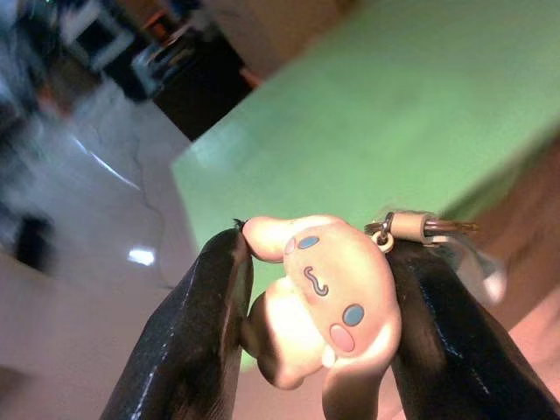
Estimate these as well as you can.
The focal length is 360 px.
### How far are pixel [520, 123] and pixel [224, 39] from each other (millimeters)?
776 millimeters

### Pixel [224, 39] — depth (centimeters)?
91.0 centimeters

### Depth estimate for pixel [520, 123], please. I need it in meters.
0.328 meters

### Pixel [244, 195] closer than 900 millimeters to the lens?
Yes

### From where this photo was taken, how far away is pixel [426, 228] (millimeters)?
84 millimeters

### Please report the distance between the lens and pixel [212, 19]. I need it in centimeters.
89.9 centimeters

